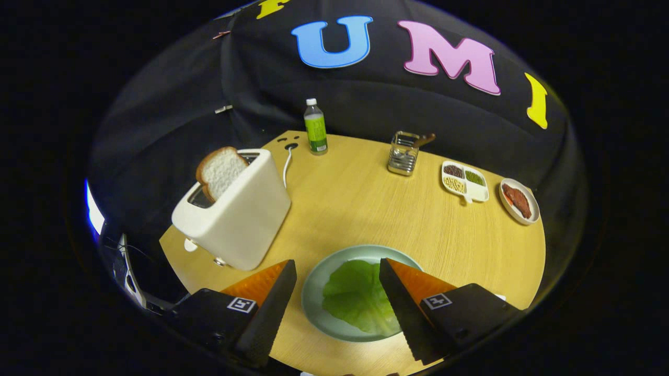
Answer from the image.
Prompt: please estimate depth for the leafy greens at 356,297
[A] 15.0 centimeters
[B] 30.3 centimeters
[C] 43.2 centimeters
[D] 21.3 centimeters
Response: [D] 21.3 centimeters

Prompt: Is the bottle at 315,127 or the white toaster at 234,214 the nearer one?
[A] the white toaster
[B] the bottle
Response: [A] the white toaster

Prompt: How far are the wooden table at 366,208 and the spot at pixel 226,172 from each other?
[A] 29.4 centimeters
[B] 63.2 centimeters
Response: [A] 29.4 centimeters

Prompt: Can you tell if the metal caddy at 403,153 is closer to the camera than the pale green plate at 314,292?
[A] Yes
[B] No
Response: [B] No

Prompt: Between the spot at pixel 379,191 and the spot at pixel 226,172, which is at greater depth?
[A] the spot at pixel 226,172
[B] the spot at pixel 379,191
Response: [B] the spot at pixel 379,191

